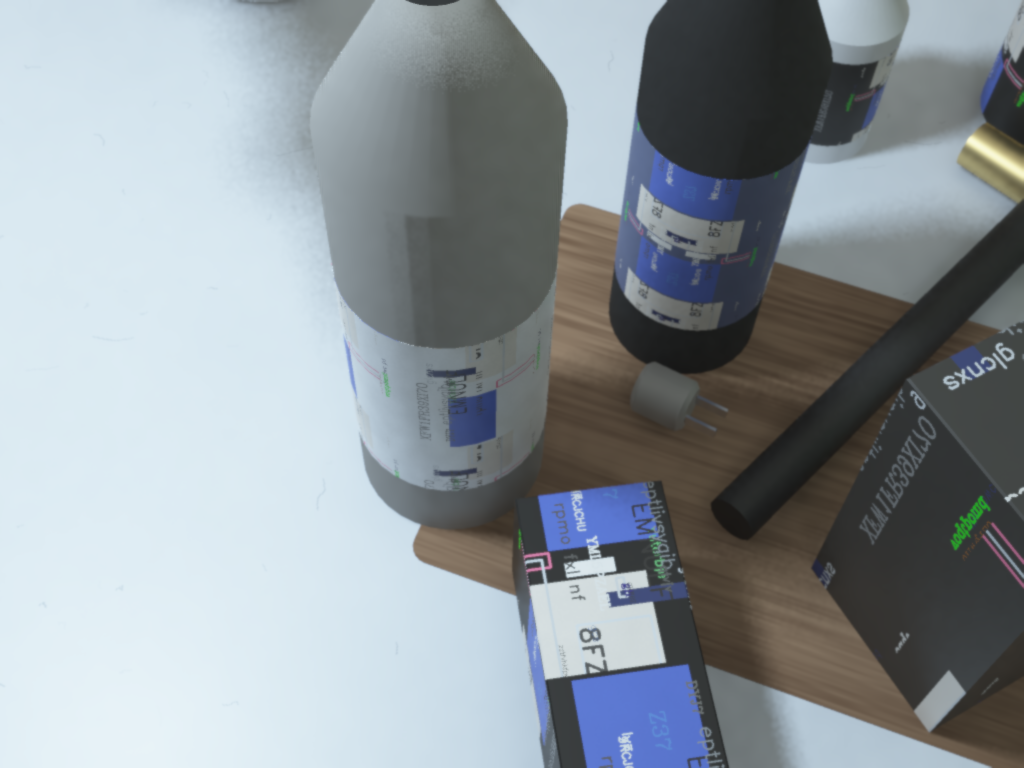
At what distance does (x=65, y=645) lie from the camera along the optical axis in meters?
0.598

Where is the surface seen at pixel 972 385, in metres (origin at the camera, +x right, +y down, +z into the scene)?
(0.165, 0.001, 0.479)

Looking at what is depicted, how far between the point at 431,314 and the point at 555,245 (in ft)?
0.179

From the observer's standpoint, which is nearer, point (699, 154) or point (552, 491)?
point (699, 154)

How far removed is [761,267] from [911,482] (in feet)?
0.484

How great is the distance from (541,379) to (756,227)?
0.117 meters

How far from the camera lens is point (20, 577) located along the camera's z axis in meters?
0.615

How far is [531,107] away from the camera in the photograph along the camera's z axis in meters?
0.433

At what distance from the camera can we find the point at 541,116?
438 millimetres

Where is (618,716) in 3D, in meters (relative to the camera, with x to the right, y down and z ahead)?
(0.041, 0.127, 0.510)

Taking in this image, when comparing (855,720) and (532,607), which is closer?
(532,607)

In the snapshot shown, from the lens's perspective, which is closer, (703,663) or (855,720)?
(703,663)

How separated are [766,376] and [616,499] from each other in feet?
0.513

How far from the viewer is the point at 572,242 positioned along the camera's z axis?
0.722 metres

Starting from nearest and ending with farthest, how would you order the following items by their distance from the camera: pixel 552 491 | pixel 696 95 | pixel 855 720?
pixel 696 95 → pixel 855 720 → pixel 552 491

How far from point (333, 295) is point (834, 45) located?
0.288m

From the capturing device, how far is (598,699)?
513 millimetres

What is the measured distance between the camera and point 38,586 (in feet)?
2.009

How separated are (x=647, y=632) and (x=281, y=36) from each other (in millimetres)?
453

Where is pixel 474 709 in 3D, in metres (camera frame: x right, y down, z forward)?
(-0.016, 0.143, 0.586)

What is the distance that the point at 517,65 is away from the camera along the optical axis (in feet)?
1.397

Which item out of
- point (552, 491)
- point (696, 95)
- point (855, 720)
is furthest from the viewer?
point (552, 491)

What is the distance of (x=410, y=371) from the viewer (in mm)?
516
